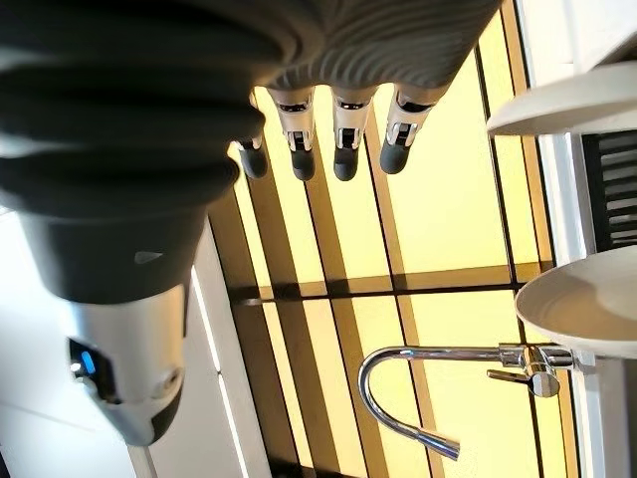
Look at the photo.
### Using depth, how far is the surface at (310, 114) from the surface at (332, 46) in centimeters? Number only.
7.8

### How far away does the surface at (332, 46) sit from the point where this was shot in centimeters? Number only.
7.1

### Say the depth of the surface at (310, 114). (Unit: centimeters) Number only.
14.7

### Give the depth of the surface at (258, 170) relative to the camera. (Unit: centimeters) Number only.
17.4

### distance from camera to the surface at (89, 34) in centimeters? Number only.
3.9

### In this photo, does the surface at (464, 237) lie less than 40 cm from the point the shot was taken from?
no

